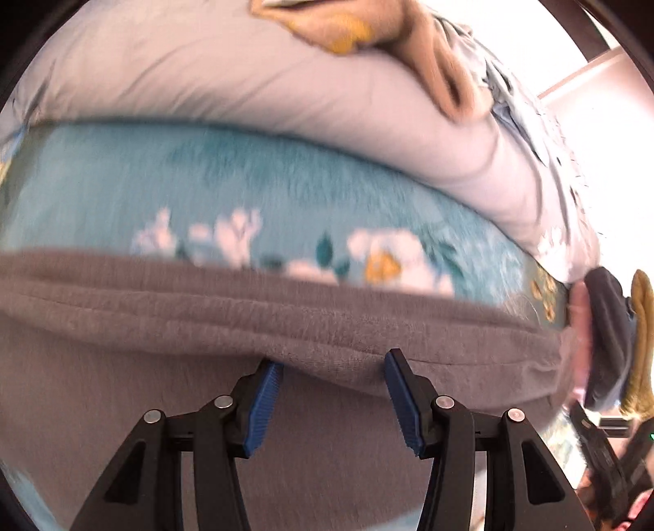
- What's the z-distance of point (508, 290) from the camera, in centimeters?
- 24.3cm
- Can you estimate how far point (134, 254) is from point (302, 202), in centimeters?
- 12.8cm
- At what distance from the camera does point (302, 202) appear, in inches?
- 7.0in
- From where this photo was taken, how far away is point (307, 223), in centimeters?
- 17.6cm
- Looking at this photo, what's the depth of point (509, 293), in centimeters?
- 24.3cm
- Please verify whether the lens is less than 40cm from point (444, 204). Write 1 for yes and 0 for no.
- 1
